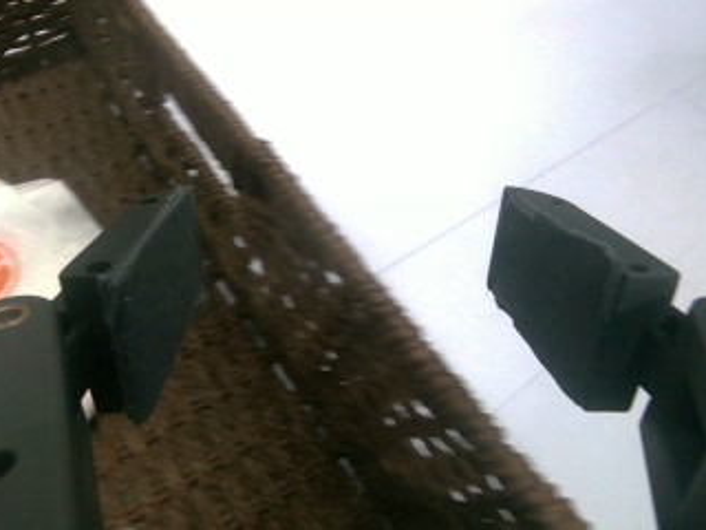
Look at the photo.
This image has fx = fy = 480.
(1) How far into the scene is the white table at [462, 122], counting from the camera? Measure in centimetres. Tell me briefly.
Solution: It's about 33.5 cm away.
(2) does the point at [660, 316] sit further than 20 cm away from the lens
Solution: No
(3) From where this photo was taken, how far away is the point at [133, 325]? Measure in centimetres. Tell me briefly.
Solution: Somewhere near 7.6 cm.
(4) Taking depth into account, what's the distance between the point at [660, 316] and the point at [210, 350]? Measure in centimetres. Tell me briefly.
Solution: Roughly 19.0 cm in a straight line.
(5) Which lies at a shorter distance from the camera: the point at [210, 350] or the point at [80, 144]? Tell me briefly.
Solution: the point at [210, 350]
